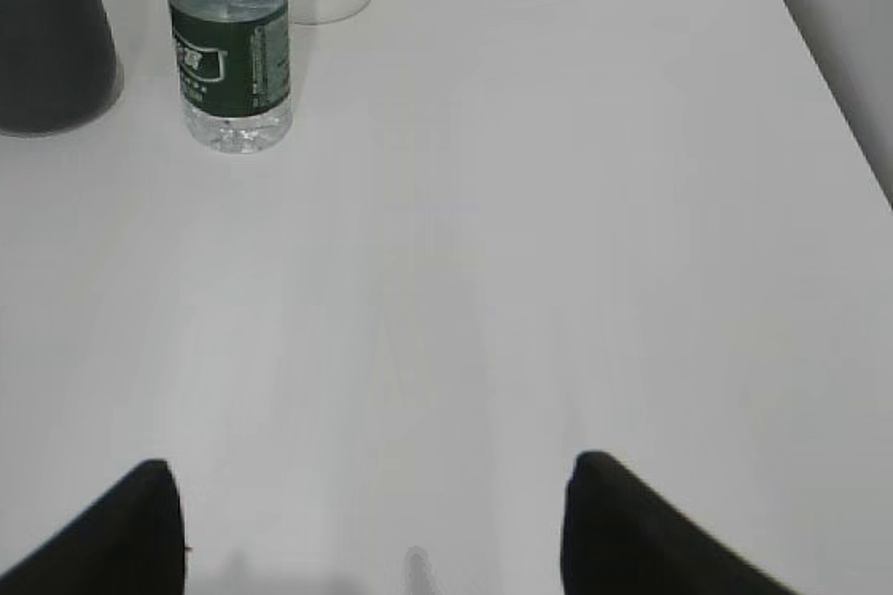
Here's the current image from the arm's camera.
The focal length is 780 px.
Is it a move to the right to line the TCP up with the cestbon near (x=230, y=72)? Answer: nope
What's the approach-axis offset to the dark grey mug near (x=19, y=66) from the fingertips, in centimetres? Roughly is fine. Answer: 30
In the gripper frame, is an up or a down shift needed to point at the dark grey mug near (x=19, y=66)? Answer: up
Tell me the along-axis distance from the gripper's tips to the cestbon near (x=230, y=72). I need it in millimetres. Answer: 293
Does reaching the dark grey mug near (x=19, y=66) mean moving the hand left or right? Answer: left
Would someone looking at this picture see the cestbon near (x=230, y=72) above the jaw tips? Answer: yep
